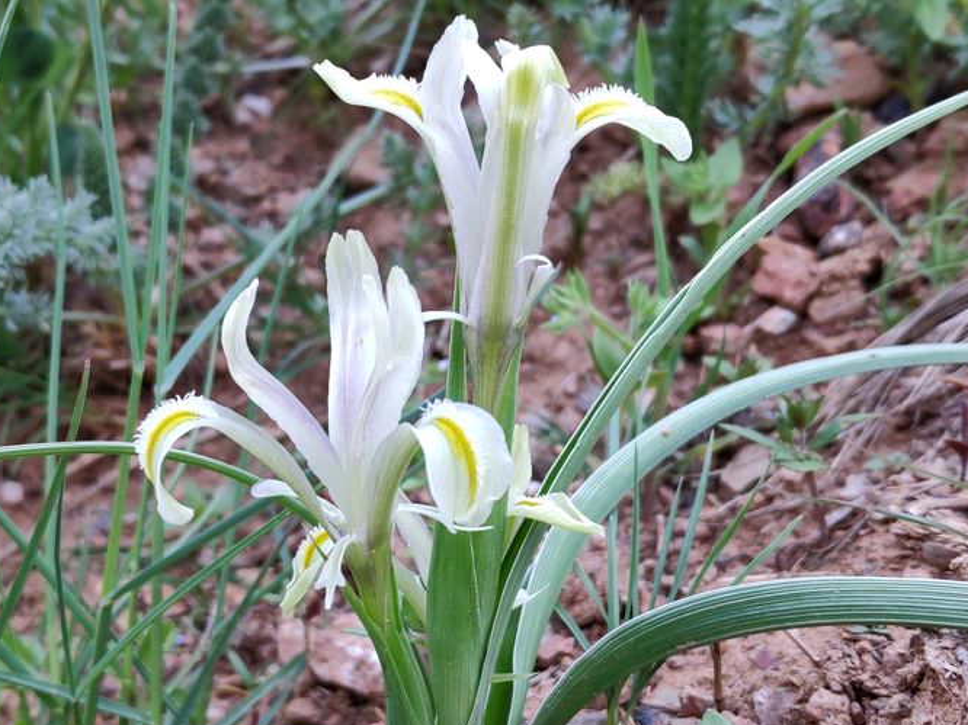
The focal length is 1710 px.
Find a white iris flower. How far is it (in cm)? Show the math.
Position in the image: (348, 432)
Endpoints: (153, 408), (510, 470)
Apparent size = sqrt((510 - 153)^2 + (470 - 408)^2) = 362 px
Real size ≈ 5.3 cm
Depth = focal length * real size / apparent size = 1710 * 5.3 / 362 = 25.0 cm
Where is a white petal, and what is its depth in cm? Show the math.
Position in the image: (452, 116)
Endpoints: (452, 22), (455, 228)
Apparent size = sqrt((455 - 452)^2 + (228 - 22)^2) = 206 px
Real size ≈ 3.2 cm
Depth = focal length * real size / apparent size = 1710 * 3.2 / 206 = 26.6 cm
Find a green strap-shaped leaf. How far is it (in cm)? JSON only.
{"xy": [724, 410], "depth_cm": 30.4}
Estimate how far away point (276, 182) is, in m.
0.517
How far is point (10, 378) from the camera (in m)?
0.471
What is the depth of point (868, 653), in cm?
31.2
